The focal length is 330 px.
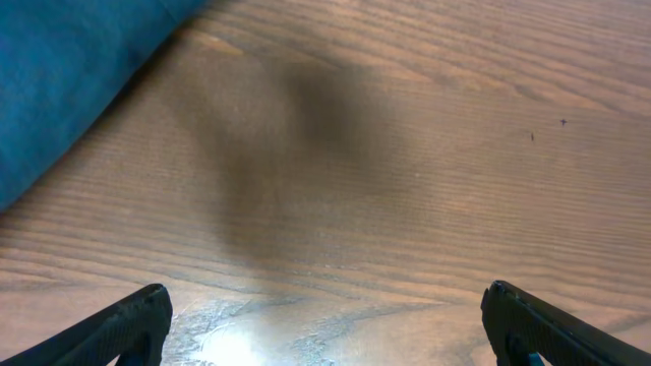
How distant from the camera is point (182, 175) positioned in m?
0.238

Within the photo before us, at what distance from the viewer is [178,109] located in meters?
0.246

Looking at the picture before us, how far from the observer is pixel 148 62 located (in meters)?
0.249

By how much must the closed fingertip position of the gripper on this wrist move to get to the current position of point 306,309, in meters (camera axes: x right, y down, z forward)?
(-0.014, 0.056, 0.139)

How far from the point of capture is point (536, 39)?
1.019 feet

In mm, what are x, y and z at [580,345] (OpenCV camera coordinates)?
(48, 31, 62)

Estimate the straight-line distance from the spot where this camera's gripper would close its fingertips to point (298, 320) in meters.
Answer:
0.152

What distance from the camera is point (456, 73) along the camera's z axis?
29.0 cm

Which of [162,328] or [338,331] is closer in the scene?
[162,328]

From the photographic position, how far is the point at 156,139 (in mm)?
239

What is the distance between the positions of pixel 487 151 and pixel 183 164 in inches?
9.63

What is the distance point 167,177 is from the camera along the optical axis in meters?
0.236

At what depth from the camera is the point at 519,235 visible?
271mm

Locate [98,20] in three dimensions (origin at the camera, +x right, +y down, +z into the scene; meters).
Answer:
(-0.129, -0.091, 0.182)

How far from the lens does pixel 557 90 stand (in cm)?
30.3

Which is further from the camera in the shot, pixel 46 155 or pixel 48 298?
pixel 48 298

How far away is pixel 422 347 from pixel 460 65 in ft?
0.774

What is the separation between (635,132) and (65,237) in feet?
1.578

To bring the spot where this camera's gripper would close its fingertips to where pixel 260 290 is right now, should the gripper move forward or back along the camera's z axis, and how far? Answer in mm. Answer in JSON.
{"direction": "forward", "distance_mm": 137}

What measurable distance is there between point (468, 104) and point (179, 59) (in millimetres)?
240

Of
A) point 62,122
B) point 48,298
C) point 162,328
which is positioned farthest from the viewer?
point 48,298

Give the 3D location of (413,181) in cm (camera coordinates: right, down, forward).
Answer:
(6.8, -0.2, 26.5)

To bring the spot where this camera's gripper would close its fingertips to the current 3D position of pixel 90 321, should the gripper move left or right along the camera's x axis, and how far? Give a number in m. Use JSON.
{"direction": "left", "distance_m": 0.049}

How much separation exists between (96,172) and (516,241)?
32.4 cm

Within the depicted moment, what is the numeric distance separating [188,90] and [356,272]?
186mm

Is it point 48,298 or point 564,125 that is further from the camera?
point 564,125

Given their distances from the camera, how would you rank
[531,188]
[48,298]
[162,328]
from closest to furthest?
[162,328]
[48,298]
[531,188]
